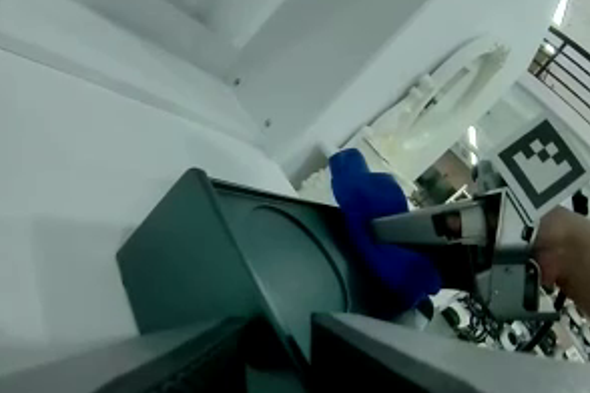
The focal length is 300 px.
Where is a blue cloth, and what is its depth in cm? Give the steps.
Pixel: (370, 195)
Endpoints: (347, 150), (416, 304)
Apparent span = sqrt((416 - 347)^2 + (304 - 150)^2) = 169 px
Physical span ≈ 16.0 cm
Depth = focal length * physical span / apparent span = 300 * 16.0 / 169 = 28.4 cm
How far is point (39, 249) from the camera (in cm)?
13.3
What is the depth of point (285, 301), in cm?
14.8
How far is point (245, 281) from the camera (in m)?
0.123
